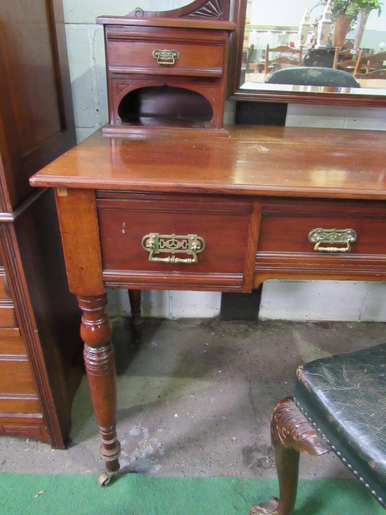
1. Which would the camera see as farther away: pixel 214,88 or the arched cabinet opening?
The arched cabinet opening
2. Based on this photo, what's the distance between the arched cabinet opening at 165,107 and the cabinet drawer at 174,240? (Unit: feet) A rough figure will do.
2 feet
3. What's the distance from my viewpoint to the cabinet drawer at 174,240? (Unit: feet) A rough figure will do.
3 feet
